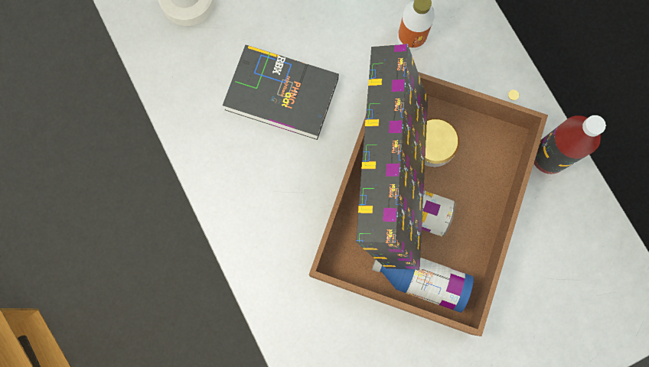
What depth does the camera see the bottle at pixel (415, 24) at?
That's 1.121 m.
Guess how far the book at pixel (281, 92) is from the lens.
The camera is 1.178 m from the book at pixel (281, 92).
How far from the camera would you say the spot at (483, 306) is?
The spot at (483, 306) sits about 1.068 m away.
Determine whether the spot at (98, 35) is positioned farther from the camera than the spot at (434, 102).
Yes.
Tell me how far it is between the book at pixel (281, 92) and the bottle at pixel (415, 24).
About 0.269 m apart.
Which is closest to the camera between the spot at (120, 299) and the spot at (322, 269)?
That would be the spot at (322, 269).
